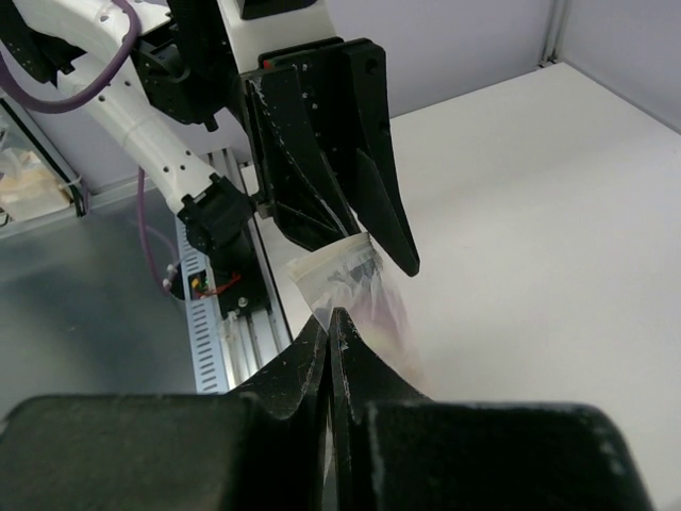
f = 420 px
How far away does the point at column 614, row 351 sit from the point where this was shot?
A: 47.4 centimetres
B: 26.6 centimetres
A: 47.4 centimetres
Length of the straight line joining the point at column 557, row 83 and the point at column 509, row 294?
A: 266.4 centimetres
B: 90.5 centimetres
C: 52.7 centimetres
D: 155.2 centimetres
C: 52.7 centimetres
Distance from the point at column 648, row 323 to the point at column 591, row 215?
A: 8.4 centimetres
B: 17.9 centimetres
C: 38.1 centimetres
B: 17.9 centimetres
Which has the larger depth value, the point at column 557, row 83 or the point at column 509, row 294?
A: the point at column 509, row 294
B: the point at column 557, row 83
B: the point at column 557, row 83
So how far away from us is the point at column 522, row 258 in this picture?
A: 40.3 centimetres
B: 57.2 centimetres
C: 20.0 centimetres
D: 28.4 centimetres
B: 57.2 centimetres
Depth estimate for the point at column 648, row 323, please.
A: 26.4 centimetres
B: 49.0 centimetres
B: 49.0 centimetres
